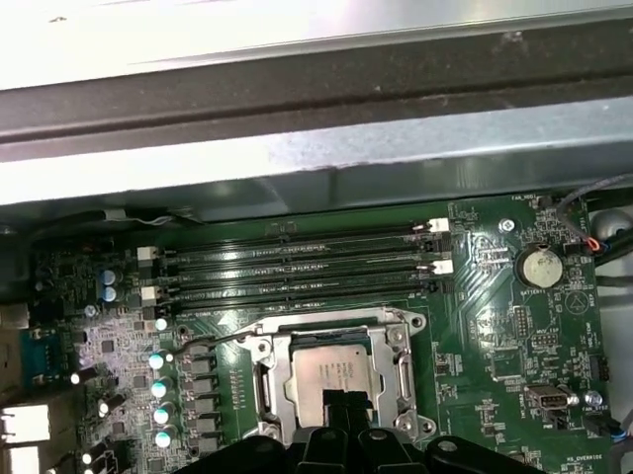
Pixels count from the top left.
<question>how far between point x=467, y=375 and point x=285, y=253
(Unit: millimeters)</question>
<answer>116mm</answer>
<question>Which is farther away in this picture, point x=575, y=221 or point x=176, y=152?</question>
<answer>point x=575, y=221</answer>
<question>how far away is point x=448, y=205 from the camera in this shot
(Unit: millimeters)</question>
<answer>208mm</answer>
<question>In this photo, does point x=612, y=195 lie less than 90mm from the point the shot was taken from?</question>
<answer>no</answer>
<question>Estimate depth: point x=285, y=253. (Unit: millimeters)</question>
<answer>210mm</answer>
